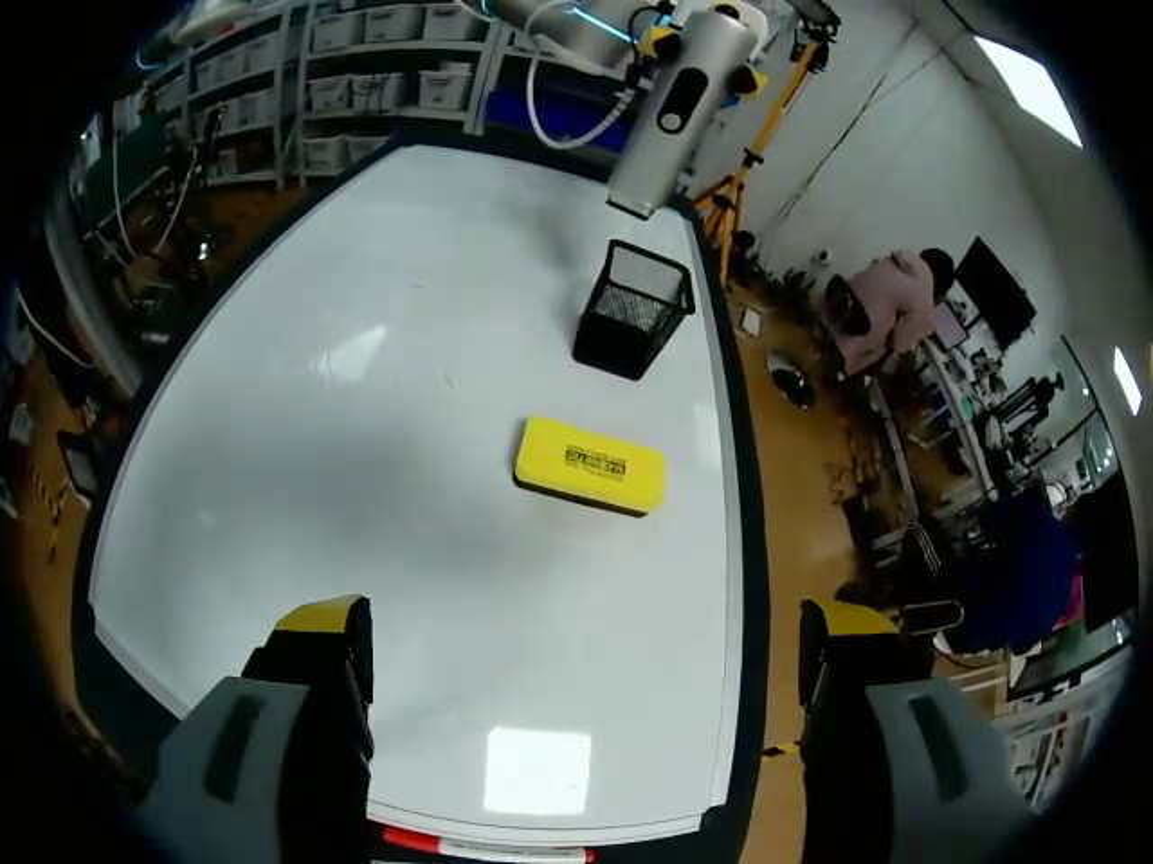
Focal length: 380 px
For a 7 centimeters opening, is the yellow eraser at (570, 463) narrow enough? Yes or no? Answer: yes
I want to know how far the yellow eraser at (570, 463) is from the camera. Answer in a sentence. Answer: The yellow eraser at (570, 463) appears at a camera distance of 0.267 meters.
